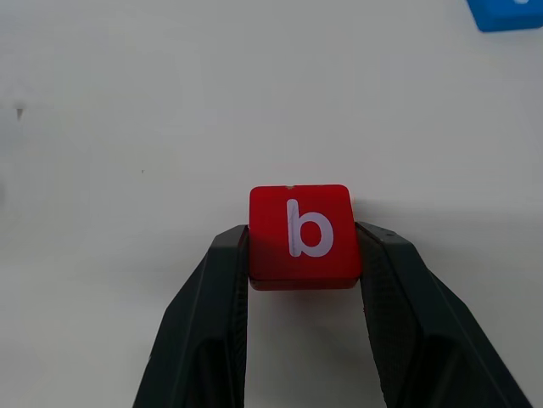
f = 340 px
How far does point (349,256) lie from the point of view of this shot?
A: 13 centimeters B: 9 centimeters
B: 9 centimeters
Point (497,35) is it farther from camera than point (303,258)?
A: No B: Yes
B: Yes
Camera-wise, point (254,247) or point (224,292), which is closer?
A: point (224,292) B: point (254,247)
A: point (224,292)
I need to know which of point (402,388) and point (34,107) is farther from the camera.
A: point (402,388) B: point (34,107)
B: point (34,107)
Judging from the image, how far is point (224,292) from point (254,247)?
3 centimeters.
